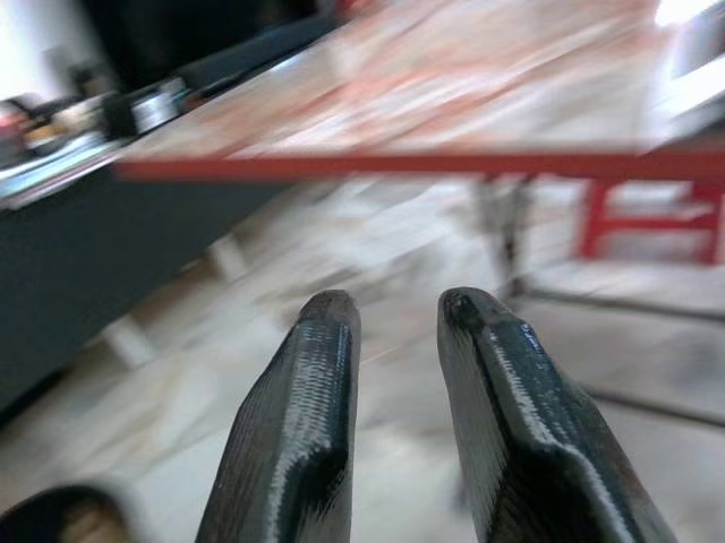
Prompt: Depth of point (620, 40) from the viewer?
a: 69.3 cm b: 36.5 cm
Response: b

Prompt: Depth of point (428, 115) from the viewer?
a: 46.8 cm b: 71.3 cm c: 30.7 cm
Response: c

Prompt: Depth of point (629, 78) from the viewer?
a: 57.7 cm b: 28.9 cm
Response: b

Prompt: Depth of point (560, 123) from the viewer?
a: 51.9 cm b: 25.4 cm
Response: b

